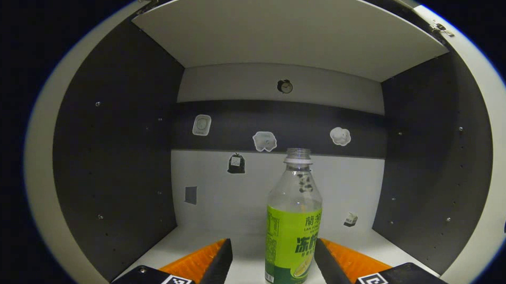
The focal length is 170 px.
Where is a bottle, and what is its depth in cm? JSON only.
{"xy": [295, 200], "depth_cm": 15.2}
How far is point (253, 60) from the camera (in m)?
0.28
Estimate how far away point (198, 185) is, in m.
0.31
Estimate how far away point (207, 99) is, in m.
0.29
